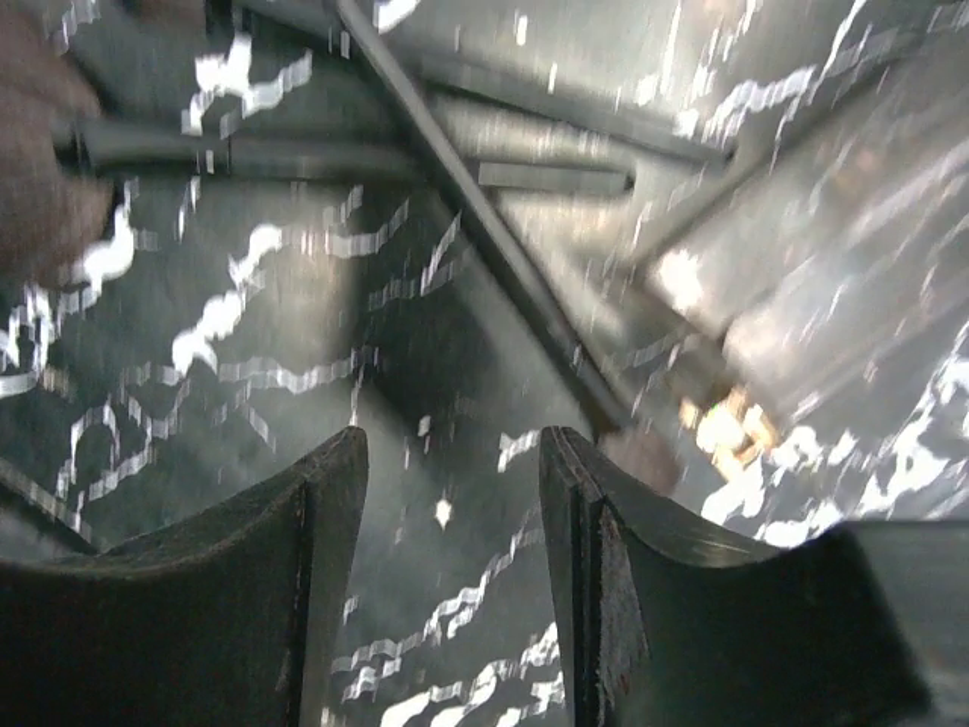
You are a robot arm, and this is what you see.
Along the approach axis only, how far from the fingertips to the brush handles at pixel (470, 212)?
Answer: ~6.2 cm.
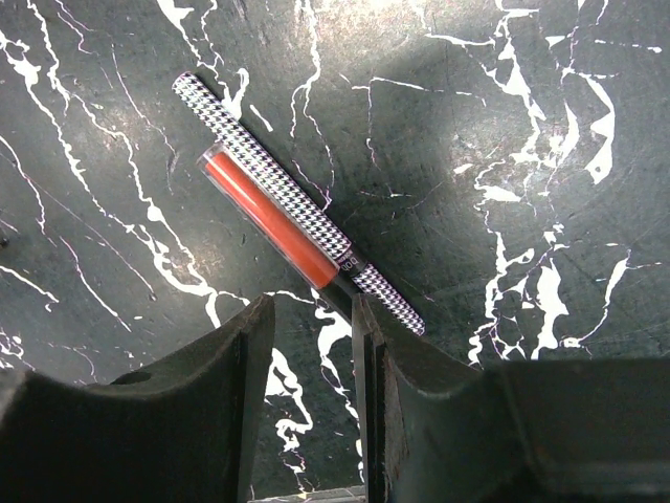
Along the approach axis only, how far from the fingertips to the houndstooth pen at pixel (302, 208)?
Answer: ~2.7 cm.
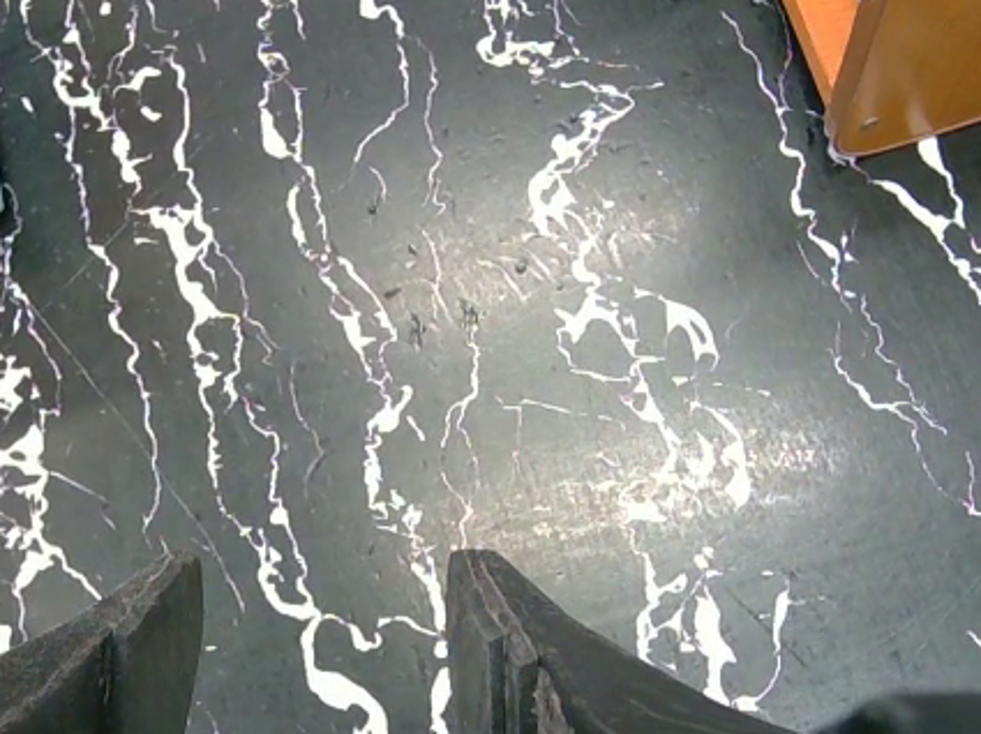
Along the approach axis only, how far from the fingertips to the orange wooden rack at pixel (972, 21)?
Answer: ~18.2 cm.
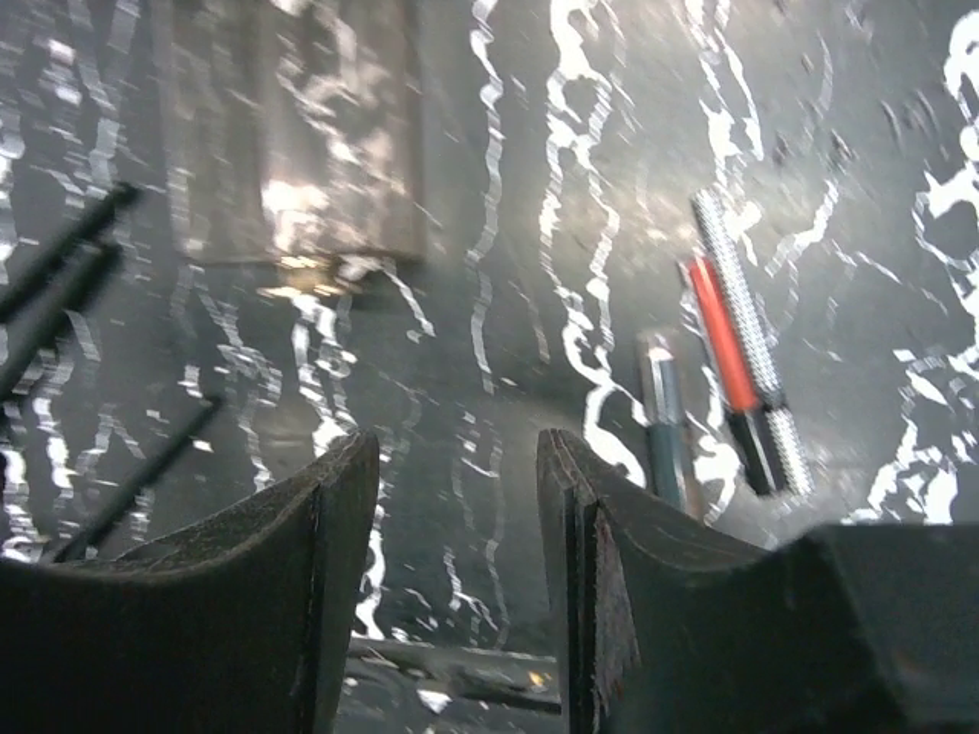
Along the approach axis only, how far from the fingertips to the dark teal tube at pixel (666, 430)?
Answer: ~6.3 cm.
